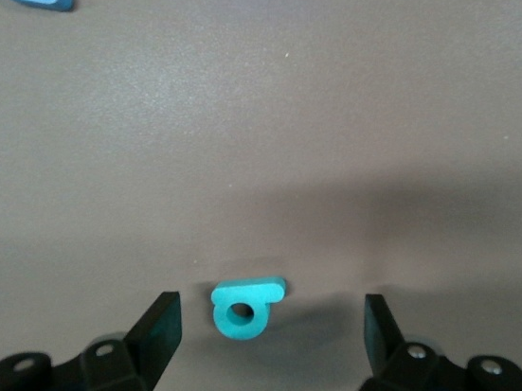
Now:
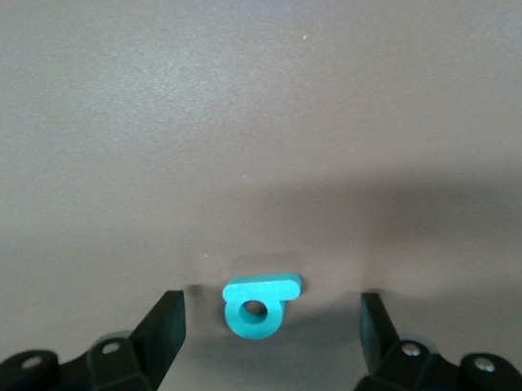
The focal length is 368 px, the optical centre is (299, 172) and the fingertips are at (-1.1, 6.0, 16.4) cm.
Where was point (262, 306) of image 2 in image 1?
[248, 308]
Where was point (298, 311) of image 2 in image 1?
[283, 312]
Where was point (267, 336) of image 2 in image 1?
[253, 337]
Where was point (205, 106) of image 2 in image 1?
[193, 120]
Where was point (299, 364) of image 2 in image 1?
[285, 362]
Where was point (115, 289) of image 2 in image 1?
[108, 293]
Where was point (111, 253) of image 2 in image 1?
[104, 259]
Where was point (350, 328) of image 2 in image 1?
[332, 327]
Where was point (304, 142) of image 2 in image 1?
[287, 153]
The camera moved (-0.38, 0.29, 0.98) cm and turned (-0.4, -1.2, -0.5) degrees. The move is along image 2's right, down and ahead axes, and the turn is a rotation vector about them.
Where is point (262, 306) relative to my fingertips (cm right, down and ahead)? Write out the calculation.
In image 1: (248, 308)
Lens distortion: small
With the camera's turn undone = (248, 308) rotated by (0.4, 1.2, 0.5) degrees = (255, 304)
Disparity in x = 255 - 262 = -7 px, too small to triangulate
Depth: about 15.7 cm
Right of the camera = (x - centre x) * depth / focal length = (262 - 299) * 15.7 / 368 = -1.6 cm
Down from the camera = (y - centre y) * depth / focal length = (306 - 172) * 15.7 / 368 = 5.7 cm
Offset = (right, down, depth) - fingertips = (-1.6, 5.7, 15.7) - (-1.1, 6.0, 16.4) = (-0.5, -0.3, -0.7) cm
Between the fingers? yes
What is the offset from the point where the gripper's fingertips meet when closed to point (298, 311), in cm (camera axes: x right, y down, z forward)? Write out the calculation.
In image 1: (283, 312)
Lens distortion: small
With the camera's turn undone = (283, 312) rotated by (0.4, 1.2, 0.5) degrees = (290, 309)
Disparity in x = 290 - 298 = -8 px, too small to triangulate
Depth: about 15.7 cm
Right of the camera = (x - centre x) * depth / focal length = (298 - 299) * 15.7 / 368 = 0.0 cm
Down from the camera = (y - centre y) * depth / focal length = (311 - 172) * 15.7 / 368 = 5.9 cm
Offset = (right, down, depth) - fingertips = (0.0, 5.9, 15.7) - (-1.1, 6.0, 16.4) = (1.1, -0.1, -0.7) cm
Between the fingers? yes
